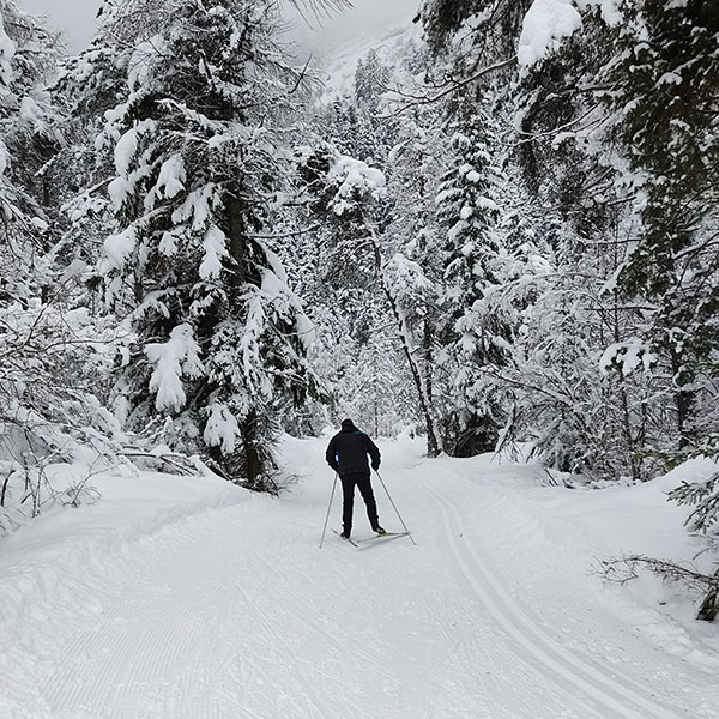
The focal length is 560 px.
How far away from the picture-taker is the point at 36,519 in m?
7.05

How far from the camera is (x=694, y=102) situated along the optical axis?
4660mm

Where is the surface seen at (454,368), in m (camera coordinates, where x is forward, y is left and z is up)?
(22.22, -3.76, -0.35)

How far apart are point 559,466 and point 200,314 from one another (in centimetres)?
881

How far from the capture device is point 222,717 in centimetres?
336

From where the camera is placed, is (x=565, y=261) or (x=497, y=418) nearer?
(x=565, y=261)

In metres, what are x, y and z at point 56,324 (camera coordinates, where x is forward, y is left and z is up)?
(6.33, 3.40, 0.40)

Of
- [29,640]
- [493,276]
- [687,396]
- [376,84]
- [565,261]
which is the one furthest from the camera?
[493,276]

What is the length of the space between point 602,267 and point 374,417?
45.6m

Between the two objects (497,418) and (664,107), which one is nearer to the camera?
(664,107)

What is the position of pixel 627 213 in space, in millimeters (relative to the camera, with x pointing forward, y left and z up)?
(7676, -3653, 1986)

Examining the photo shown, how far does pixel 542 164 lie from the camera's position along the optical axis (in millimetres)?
7059

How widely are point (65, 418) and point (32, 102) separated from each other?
9.64 m

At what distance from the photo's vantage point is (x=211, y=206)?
12227 millimetres

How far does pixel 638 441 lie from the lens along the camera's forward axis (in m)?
11.0

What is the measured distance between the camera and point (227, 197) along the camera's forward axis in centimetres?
1294

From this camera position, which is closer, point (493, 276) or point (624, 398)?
point (624, 398)

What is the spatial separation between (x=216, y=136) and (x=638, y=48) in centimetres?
876

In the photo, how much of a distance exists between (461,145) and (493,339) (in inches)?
292

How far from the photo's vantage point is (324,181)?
14.1 meters

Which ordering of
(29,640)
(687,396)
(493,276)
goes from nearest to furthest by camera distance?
(29,640), (687,396), (493,276)

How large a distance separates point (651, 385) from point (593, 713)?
28.3ft

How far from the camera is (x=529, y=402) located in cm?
1194
